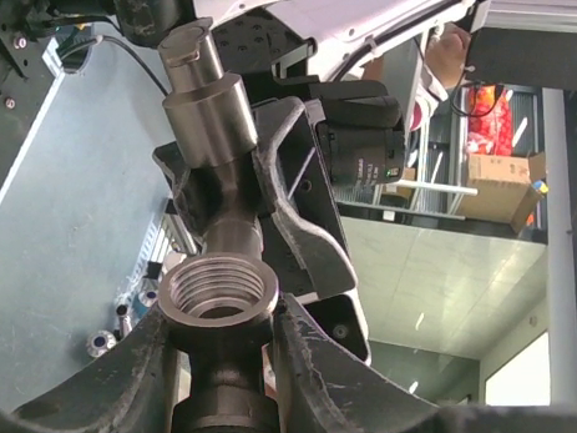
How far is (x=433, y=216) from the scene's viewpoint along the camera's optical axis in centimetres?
446.6

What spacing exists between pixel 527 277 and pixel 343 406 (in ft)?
16.130

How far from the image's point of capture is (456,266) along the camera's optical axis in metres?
4.618

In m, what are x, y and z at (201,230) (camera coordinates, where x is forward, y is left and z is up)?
(0.179, 0.030, -0.005)

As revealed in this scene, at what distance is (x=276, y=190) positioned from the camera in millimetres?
183

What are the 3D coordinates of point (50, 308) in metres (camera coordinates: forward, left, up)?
(0.572, 0.267, -0.103)

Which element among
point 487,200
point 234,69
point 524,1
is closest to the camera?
point 234,69

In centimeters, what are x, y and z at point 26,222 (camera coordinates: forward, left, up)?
(50.8, 26.1, -0.6)

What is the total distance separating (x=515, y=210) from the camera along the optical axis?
445.8 centimetres

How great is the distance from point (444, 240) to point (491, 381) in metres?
1.511

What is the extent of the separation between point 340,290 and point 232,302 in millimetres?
160

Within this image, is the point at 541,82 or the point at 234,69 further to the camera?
the point at 541,82

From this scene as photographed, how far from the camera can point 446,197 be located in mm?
4480

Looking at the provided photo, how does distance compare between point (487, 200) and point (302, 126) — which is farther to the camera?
point (487, 200)

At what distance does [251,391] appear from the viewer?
110 millimetres

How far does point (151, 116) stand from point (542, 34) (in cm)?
64.9

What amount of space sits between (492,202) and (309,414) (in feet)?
15.297

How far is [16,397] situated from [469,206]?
433.9 centimetres

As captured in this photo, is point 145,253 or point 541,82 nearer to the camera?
point 145,253

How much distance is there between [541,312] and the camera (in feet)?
15.196

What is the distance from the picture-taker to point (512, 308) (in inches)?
186.90

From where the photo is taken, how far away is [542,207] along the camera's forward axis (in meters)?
4.566

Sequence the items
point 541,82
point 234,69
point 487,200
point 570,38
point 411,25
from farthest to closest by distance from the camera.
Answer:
point 487,200 → point 541,82 → point 570,38 → point 411,25 → point 234,69
